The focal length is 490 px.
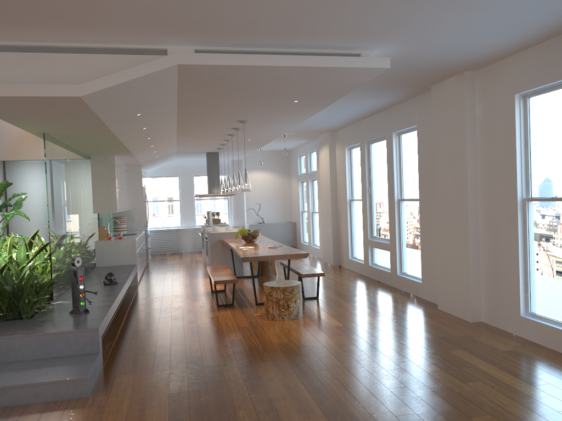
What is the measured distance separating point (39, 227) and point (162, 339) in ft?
16.0

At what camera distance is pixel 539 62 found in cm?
431

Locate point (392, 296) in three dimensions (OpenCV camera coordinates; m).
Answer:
(1.55, 1.20, 6.73)

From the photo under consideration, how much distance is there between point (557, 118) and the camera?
4.28 metres

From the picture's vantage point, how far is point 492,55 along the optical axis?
15.1 feet

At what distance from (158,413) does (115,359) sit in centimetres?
136

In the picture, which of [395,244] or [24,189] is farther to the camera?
[24,189]

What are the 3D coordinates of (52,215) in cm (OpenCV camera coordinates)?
(-263, 6, 561)

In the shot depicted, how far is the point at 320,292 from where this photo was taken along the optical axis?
7233 millimetres

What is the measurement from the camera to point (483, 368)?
12.8ft

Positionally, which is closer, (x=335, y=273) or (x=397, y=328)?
(x=397, y=328)

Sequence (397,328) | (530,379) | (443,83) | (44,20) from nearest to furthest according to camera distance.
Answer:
(44,20) → (530,379) → (397,328) → (443,83)

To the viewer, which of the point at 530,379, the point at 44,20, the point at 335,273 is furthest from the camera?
the point at 335,273

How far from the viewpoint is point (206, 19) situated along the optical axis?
11.1 ft

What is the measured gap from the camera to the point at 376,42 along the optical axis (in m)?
4.07

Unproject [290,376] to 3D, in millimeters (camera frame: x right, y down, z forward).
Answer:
(77, 1335, 3902)

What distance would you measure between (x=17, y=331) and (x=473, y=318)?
177 inches

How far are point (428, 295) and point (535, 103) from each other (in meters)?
2.86

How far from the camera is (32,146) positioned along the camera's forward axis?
860cm

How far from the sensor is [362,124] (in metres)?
8.37

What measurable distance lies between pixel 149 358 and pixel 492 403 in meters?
2.91

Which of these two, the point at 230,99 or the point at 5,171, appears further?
the point at 5,171

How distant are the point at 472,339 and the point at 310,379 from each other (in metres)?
1.82
